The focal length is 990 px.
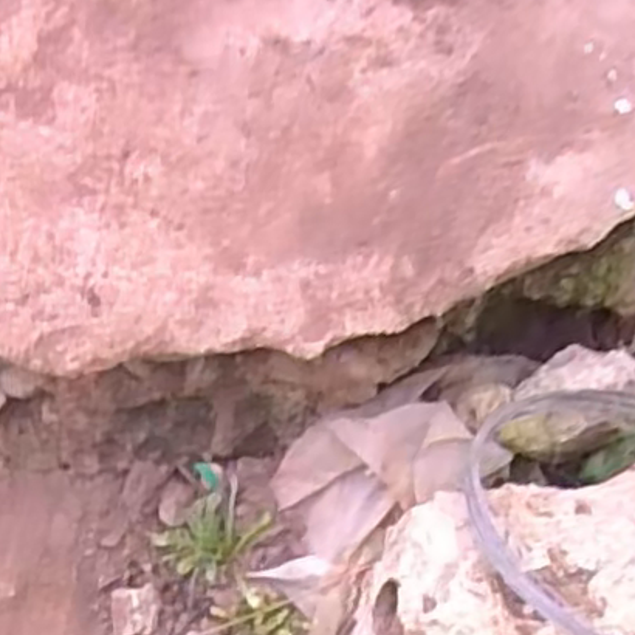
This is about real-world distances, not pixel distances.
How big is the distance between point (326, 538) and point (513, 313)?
321mm

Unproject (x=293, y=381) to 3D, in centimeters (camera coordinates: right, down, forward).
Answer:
(-2.1, 5.6, 85.5)

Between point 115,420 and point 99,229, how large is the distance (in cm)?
20.4

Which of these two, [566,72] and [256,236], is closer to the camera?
[256,236]

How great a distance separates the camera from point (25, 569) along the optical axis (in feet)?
2.946

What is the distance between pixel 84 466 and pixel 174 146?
31.4 cm

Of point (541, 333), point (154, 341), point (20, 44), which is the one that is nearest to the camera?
point (154, 341)

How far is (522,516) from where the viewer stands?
2.633ft

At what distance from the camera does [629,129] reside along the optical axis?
96.2cm

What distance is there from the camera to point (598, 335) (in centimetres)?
106.3

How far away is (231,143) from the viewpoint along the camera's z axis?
2.841ft

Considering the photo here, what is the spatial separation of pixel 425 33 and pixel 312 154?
0.213 m

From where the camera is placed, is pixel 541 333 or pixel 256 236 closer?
pixel 256 236

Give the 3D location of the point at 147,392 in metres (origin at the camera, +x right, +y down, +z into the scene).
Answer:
(-0.147, 0.065, 0.850)

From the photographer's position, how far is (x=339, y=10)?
39.40 inches

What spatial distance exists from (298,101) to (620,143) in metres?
0.298

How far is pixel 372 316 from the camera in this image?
0.790 metres

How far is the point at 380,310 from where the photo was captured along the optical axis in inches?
31.20

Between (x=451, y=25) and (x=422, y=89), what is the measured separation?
105mm

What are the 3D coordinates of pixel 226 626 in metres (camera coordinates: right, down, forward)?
(-0.079, 0.272, 0.850)

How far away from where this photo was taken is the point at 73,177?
2.675 feet

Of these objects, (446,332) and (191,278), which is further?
(446,332)

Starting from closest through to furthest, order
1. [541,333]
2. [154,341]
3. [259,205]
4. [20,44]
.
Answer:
[154,341], [259,205], [20,44], [541,333]
